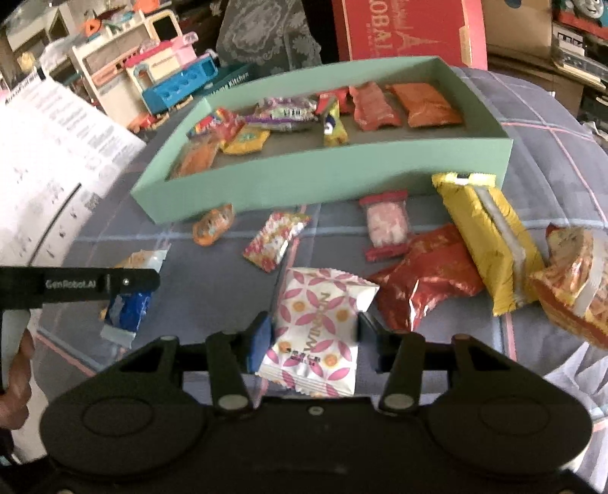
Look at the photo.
- Distance (pixel (195, 219), the yellow bag located at (490, 236)): 0.280 m
- range the red-yellow candy pack located at (275, 239) to the red box located at (406, 30): 0.563 m
- est. distance pixel (329, 178) to the pink candy located at (386, 224): 0.064 m
- the mint-green box located at (323, 178) distance to camera: 0.234 m
- depth to the red box located at (406, 30): 0.448 m
- point-to-point distance the red bag located at (425, 274)–the mint-green box located at (323, 178): 0.120 m
- closer one (pixel (195, 219), the pink candy located at (386, 224)): The pink candy located at (386, 224)
